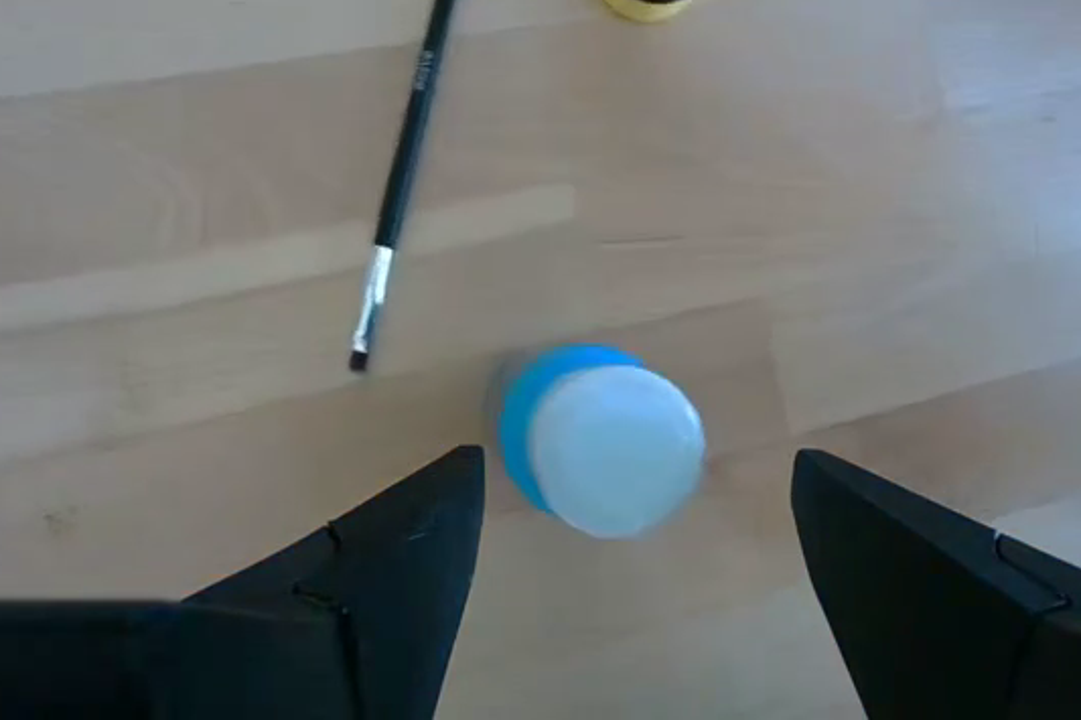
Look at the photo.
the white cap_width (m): 0.027
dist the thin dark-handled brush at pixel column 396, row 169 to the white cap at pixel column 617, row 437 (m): 0.123
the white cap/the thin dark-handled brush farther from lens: thin dark-handled brush
